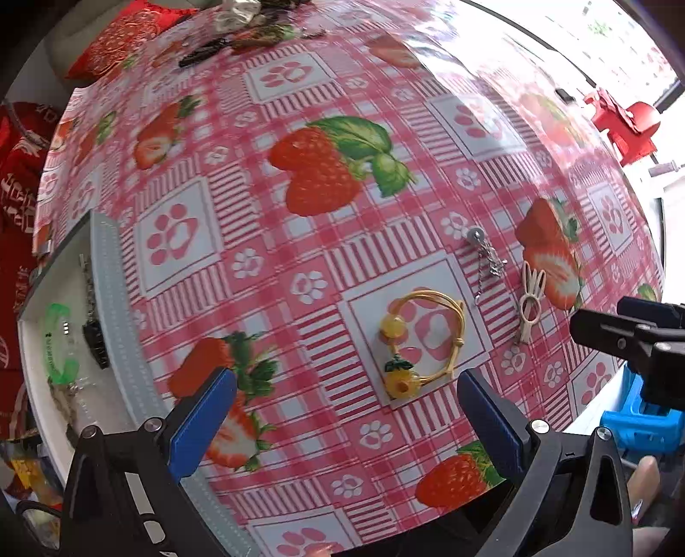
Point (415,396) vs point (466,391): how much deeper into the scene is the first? 1.6 inches
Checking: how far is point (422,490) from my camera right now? 5.0 inches
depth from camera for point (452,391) 5.5 inches
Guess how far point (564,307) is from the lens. 5.6 inches
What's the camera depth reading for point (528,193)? 6.1 inches
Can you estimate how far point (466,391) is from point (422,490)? 3.5 inches
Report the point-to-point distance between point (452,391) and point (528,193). 6.1 inches
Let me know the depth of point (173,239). 6.0 inches
